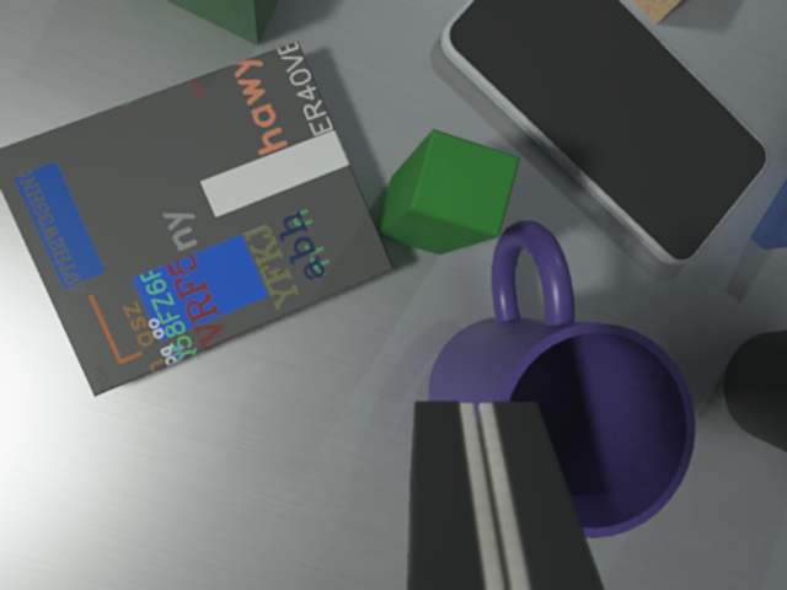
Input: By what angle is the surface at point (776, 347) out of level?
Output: 83 deg
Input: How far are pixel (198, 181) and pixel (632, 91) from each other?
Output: 19.1 centimeters
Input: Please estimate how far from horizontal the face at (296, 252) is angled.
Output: 0 deg
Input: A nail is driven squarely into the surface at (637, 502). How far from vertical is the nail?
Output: 90 deg
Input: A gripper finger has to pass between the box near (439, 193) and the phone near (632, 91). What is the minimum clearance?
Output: 4.3 centimeters
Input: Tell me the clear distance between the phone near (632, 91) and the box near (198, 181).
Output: 6.0 centimeters
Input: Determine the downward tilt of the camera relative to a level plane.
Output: 80 deg
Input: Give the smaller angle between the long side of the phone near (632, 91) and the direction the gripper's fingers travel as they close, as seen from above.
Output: 40 deg
